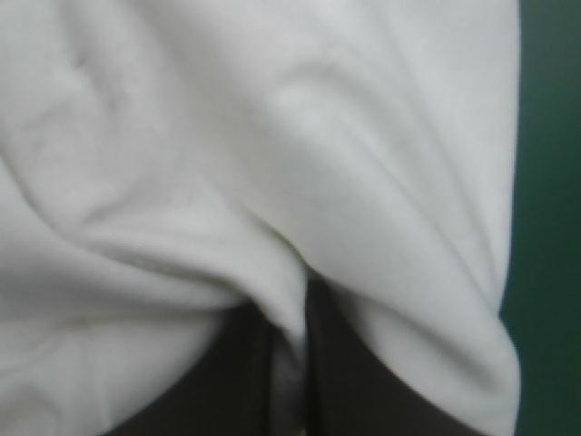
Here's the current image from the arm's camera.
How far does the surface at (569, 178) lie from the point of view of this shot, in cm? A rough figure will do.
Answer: Approximately 14 centimetres.
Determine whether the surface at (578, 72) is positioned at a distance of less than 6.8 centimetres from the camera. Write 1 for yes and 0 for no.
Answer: 0
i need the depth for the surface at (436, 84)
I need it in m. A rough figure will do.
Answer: Maybe 0.12 metres.
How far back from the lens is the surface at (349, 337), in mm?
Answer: Around 87 millimetres.
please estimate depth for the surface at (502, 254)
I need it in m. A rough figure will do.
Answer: Maybe 0.13 metres.
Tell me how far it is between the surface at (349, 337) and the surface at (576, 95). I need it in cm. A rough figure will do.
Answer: Straight line: 10 centimetres.
